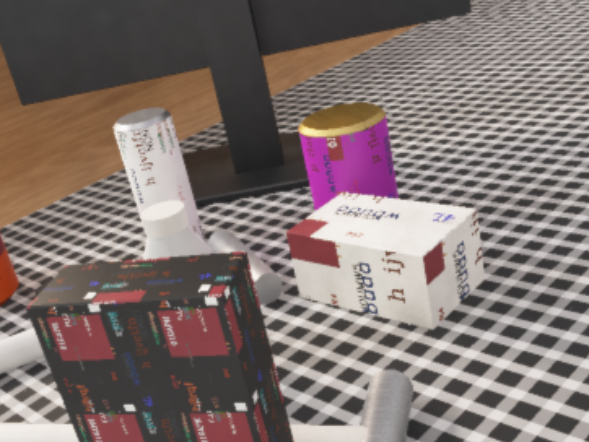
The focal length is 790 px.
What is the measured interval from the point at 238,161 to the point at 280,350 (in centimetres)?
36.0

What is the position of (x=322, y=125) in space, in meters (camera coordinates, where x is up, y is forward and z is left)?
(0.078, 0.658, -0.023)

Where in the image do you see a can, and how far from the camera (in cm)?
(155, 161), 70.4 cm

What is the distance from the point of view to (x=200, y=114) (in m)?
1.245

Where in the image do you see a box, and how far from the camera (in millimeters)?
[388, 257], 550 millimeters

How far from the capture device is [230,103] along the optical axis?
0.858 metres

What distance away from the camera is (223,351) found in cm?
31.0

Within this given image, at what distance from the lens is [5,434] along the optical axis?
1.622 ft

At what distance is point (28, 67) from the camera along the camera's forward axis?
0.871 meters

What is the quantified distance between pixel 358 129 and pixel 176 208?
189mm

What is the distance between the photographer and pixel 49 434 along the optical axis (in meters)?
0.485

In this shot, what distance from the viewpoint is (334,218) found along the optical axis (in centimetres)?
61.1

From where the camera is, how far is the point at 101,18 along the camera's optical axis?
0.848 meters

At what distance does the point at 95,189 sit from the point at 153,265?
67.1cm

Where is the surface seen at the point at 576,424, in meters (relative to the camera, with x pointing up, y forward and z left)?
(-0.113, 0.442, -0.156)
